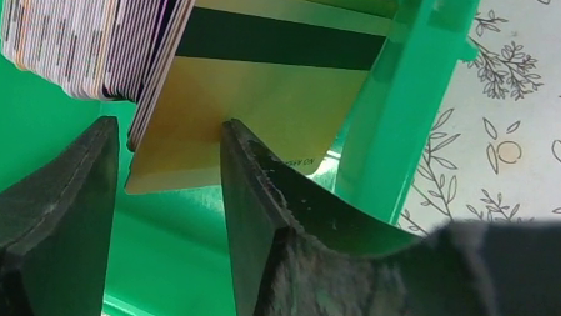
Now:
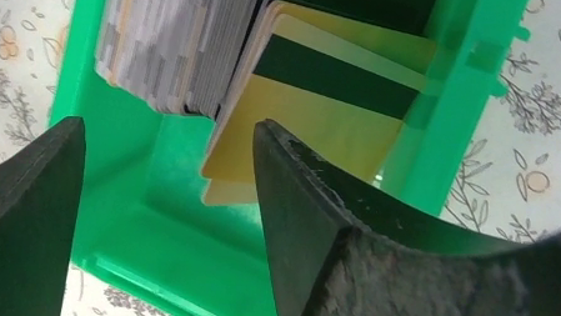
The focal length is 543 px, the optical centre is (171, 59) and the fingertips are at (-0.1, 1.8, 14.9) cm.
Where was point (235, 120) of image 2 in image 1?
[164, 102]
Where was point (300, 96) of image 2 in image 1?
[238, 70]
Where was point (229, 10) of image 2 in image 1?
out of view
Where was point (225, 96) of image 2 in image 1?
[149, 74]
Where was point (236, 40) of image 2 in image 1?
[158, 7]
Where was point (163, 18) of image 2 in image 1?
out of view
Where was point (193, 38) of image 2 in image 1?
[107, 7]
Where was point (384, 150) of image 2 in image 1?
[339, 127]
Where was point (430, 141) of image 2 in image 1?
[391, 114]
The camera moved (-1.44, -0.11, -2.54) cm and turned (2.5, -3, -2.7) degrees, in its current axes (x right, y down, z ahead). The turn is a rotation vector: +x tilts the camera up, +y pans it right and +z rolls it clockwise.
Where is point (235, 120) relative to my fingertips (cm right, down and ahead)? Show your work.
Match in image 1: (164, 102)
Lens distortion: small
With the camera's turn undone = (164, 102) rotated by (-2.5, 3, 2.7) degrees = (190, 126)
Disparity in x = 190 - 235 = -45 px
Pixels from centre = 190 - 171 = 19 px
Depth = (focal length × move right - pixels from centre × move ahead) / disparity = (543 × (-1.44) - 19 × (-2.54)) / (-45) = (-781.92 - (-48.26)) / (-45) = -733.66 / (-45) = 16.3 cm
Right of the camera = (x - centre x) × depth / focal length = (235 - 171) × 16.3 / 543 = 1.9 cm
Down from the camera = (y - centre y) × depth / focal length = (120 - 59) × 16.3 / 543 = 1.8 cm
Offset = (right, down, depth) - fingertips = (1.9, 1.8, 16.3) - (-0.1, 1.8, 14.9) = (2.0, 0.0, 1.4) cm
Between the fingers? maybe
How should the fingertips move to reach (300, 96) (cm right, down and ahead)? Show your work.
Match in image 1: (238, 70)
Lens distortion: small
With the camera's turn undone = (238, 70) rotated by (-2.5, 3, 2.7) degrees = (266, 98)
Disparity in x = 266 - 300 = -34 px
Pixels from centre = 266 - 171 = 95 px
Depth = (focal length × move right - pixels from centre × move ahead) / disparity = (543 × (-1.44) - 95 × (-2.54)) / (-34) = (-781.92 - (-241.3)) / (-34) = -540.62 / (-34) = 15.9 cm
Right of the camera = (x - centre x) × depth / focal length = (300 - 171) × 15.9 / 543 = 3.8 cm
Down from the camera = (y - centre y) × depth / focal length = (96 - 59) × 15.9 / 543 = 1.1 cm
Offset = (right, down, depth) - fingertips = (3.8, 1.1, 15.9) - (-0.1, 1.8, 14.9) = (3.9, -0.7, 1.0) cm
Between the fingers? maybe
